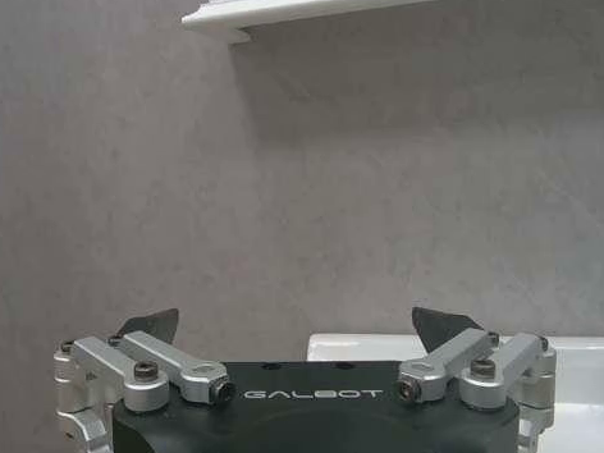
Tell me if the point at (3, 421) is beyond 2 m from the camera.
Nope.
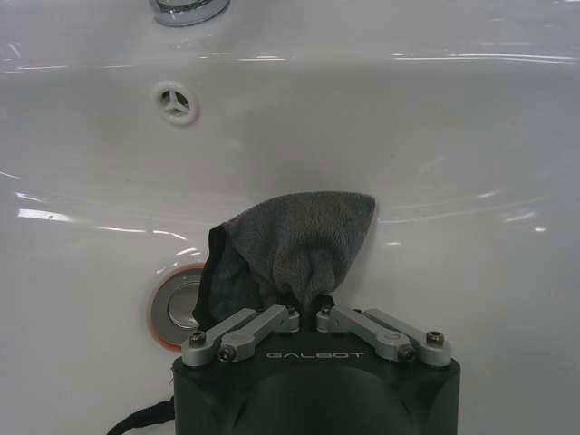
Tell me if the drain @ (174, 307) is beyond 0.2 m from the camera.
Yep.
